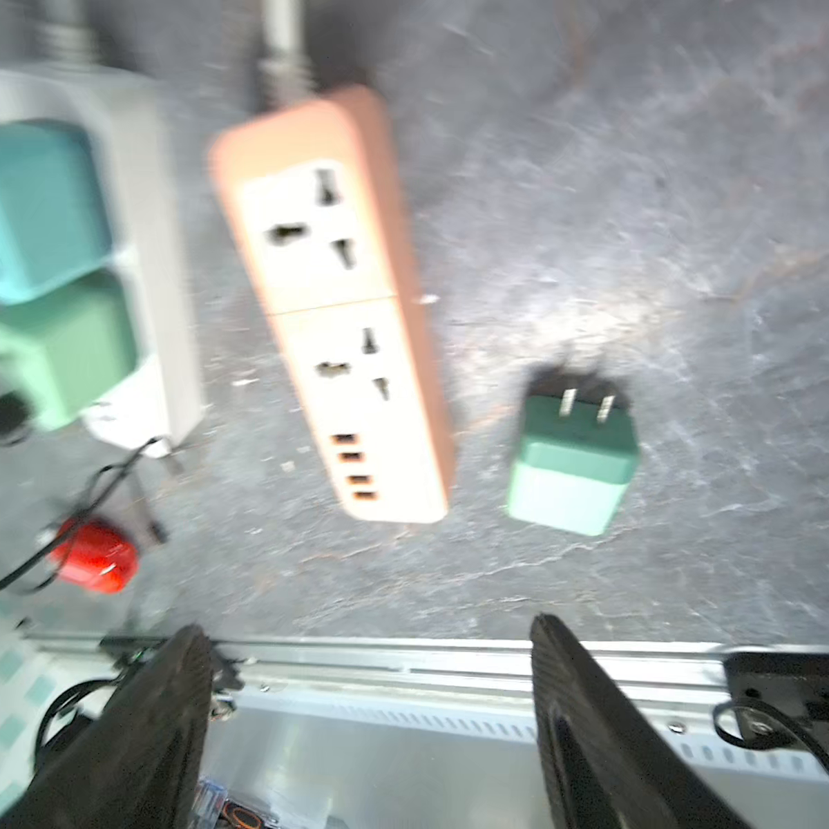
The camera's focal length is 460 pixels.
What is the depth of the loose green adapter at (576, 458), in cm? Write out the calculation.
Physical span ≈ 5.0 cm
Edges: (563, 529), (587, 402)
Apparent span = √((587 − 563)² + (529 − 402)²) = 129 px
Depth = focal length × physical span / apparent span = 460 × 5.0 / 129 = 17.8 cm
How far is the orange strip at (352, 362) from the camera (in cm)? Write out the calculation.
Physical span ≈ 16.4 cm
Edges: (286, 97), (392, 522)
Apparent span = √((392 − 286)² + (522 − 97)²) = 438 px
Depth = focal length × physical span / apparent span = 460 × 16.4 / 438 = 17.2 cm
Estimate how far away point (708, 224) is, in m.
0.146
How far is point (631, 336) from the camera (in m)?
0.172
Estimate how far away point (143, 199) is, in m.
0.181
